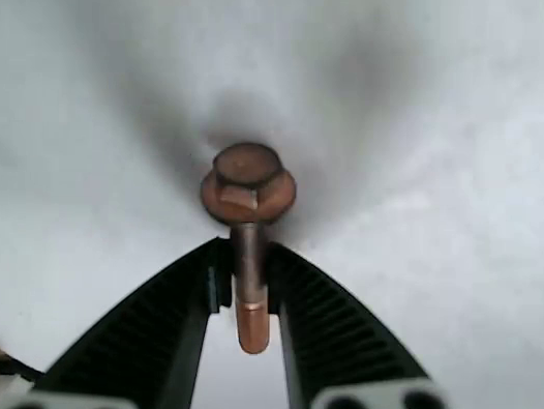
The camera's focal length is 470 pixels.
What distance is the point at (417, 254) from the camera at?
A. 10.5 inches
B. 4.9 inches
B
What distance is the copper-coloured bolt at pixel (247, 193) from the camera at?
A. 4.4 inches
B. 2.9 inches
A
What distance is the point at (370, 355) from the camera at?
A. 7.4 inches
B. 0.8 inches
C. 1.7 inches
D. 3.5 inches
D
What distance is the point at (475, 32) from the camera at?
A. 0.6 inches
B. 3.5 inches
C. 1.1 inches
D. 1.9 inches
B
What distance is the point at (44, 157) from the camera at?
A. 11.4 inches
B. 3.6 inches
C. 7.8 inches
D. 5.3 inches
D
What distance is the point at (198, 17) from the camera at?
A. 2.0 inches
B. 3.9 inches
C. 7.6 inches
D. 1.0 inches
B
